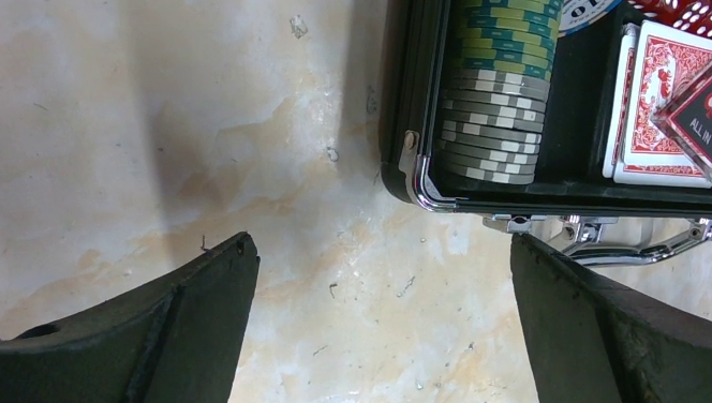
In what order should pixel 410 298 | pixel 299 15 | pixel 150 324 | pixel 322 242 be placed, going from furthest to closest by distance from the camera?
pixel 410 298, pixel 322 242, pixel 299 15, pixel 150 324

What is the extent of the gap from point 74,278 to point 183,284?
0.229ft

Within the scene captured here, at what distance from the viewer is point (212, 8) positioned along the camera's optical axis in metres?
0.149

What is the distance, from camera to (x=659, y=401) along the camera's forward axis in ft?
0.222

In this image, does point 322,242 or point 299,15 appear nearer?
point 299,15

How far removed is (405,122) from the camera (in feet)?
0.524

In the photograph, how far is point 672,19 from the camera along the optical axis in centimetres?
20.3

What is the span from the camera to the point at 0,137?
0.134m

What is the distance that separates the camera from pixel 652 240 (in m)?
0.276

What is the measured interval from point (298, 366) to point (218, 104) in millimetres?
107

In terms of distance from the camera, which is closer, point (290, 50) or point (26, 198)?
point (26, 198)

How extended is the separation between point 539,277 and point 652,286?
0.221m

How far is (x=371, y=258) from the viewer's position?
0.193 meters

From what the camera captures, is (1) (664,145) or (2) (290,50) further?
(1) (664,145)

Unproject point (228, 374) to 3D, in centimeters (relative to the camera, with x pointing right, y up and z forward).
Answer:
(-3.4, -4.6, 12.7)

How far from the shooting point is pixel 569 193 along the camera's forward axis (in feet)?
0.591

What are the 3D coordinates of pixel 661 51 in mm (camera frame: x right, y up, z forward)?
(140, 68, 200)

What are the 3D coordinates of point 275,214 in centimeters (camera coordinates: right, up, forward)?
(-2.9, -0.5, 17.2)

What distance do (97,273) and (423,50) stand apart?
12.7 cm

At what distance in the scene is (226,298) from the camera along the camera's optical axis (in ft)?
0.406

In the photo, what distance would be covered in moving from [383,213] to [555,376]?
0.097 meters

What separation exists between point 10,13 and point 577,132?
0.207m

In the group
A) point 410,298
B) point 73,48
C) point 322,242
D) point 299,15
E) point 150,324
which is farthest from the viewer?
point 410,298
